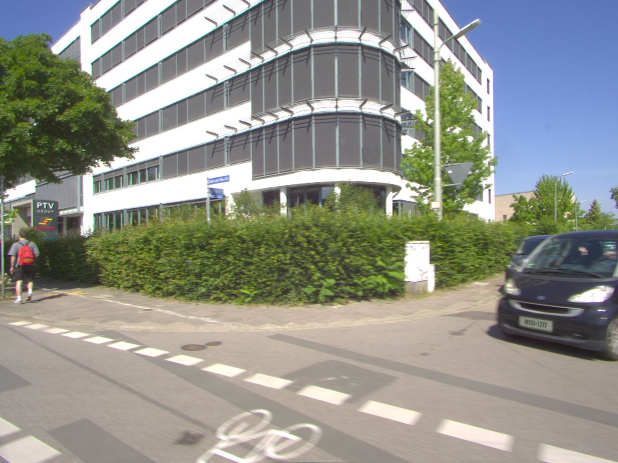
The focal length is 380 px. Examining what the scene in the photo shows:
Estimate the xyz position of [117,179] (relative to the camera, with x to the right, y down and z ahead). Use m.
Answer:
(-18.10, -4.76, 35.85)

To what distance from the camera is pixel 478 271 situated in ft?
41.6

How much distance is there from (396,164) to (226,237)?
12148mm

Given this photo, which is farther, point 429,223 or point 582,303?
point 429,223

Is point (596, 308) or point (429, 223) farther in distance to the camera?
point (429, 223)

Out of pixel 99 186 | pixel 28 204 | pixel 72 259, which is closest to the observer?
pixel 72 259

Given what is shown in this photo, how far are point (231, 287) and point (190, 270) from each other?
4.20 ft

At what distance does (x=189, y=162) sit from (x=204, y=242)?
52.7 feet

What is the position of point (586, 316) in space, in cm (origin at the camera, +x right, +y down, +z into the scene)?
(332, 98, 455)

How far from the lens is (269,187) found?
63.3ft

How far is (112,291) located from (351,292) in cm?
729

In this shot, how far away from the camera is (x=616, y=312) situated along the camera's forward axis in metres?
4.39

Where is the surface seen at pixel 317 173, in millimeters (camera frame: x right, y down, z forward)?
(401, -2582, 17602)

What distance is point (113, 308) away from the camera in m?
8.65

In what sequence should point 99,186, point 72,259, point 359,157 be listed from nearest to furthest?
point 72,259 → point 359,157 → point 99,186

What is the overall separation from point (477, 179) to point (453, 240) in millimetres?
6484

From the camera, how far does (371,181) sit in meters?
17.7

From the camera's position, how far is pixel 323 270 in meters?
8.58

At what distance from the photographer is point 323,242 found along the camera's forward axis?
8622 mm

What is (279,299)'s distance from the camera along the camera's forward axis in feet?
28.5

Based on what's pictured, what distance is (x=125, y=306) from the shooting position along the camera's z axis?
8.91 m

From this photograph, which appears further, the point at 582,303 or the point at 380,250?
the point at 380,250

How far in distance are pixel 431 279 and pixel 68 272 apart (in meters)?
13.8
